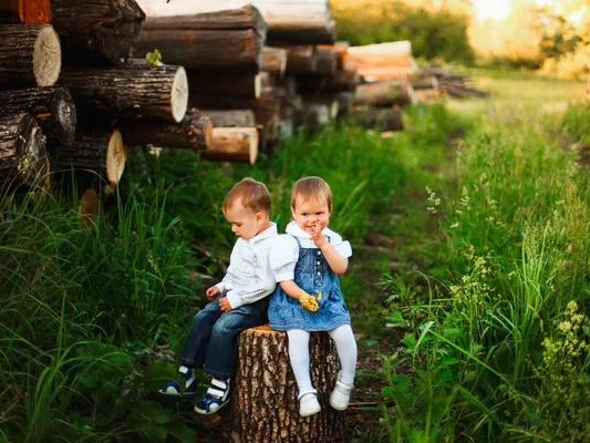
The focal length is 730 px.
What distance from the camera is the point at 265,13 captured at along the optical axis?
908 cm

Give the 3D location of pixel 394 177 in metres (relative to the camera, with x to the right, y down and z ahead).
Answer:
(1.19, -0.52, 8.69)

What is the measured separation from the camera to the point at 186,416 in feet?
11.9

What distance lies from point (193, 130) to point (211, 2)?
2.05 m

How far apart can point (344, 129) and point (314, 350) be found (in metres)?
6.57

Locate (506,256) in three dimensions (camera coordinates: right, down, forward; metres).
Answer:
(1.27, 0.21, 4.39)

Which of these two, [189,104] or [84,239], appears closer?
[84,239]

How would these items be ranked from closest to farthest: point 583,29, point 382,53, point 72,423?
point 72,423
point 583,29
point 382,53

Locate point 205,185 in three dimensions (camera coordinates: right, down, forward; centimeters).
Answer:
(-72, -29, 587)

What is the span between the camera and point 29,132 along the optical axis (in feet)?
12.7

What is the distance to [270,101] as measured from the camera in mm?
8090

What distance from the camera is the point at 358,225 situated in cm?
691

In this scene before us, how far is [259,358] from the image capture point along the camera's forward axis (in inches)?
131

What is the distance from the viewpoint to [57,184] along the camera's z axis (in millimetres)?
4633

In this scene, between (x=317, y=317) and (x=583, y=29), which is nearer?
(x=317, y=317)

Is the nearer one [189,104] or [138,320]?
[138,320]

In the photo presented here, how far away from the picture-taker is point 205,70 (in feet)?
23.6

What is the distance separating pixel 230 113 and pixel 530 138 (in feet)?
9.70

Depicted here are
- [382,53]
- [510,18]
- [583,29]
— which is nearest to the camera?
[583,29]

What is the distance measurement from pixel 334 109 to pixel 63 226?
7.40 meters

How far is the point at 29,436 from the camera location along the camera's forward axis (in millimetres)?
2830

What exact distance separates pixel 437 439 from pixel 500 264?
1.43m

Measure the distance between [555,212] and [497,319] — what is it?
918 mm
